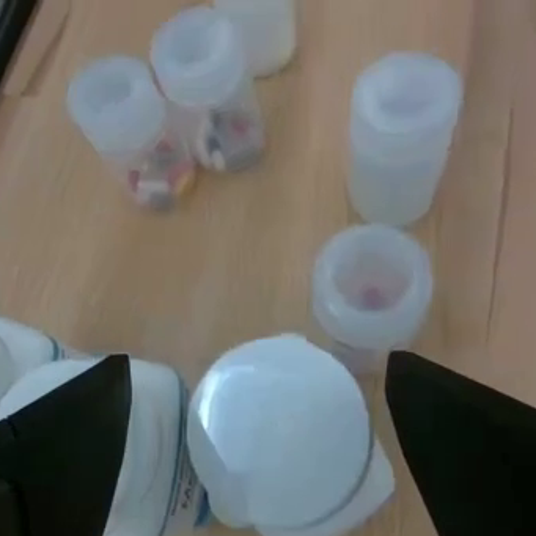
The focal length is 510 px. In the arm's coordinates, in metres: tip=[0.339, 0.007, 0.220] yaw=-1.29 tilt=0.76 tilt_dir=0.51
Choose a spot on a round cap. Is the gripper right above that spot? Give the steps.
Round cap: pixel (277, 411)
Where the gripper would land: (258, 378)
Offset right in the image ≈ 0.004 m
Offset up in the image ≈ -0.007 m
Image right, in the arm's axes = (cos(yaw), sin(yaw)) = (cos(-1.29), sin(-1.29)) = (0.277, -0.961)
Image up, in the arm's axes = (-sin(yaw), cos(yaw)) = (0.961, 0.277)
Move = offset right * image right + offset up * image up = 0.004 * (0.277, -0.961) + (-0.007) * (0.961, 0.277) = (-0.006, -0.006) m
Target = tip + move = (0.339, 0.007) + (-0.006, -0.006) = (0.333, 0.001) m
Length of the move = sqrt((-0.006)^2 + (-0.006)^2) = 0.008 m
Lined up (within 0.02 m)? 0.008 < 0.02, so yes
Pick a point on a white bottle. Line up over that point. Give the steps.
White bottle: pixel (406, 91)
Where the gripper would land: (258, 378)
Offset right in the image ≈ 0.046 m
Offset up in the image ≈ 0.091 m
Image right, in the arm's axes = (cos(yaw), sin(yaw)) = (cos(-1.29), sin(-1.29)) = (0.277, -0.961)
Image up, in the arm's axes = (-sin(yaw), cos(yaw)) = (0.961, 0.277)
Move = offset right * image right + offset up * image up = 0.046 * (0.277, -0.961) + 0.091 * (0.961, 0.277) = (0.100, -0.019) m
Target = tip + move = (0.339, 0.007) + (0.100, -0.019) = (0.439, -0.012) m
Length of the move = sqrt(0.100^2 + (-0.019)^2) = 0.102 m
Already lined up (within 0.02 m)? 0.102 >= 0.02, so no
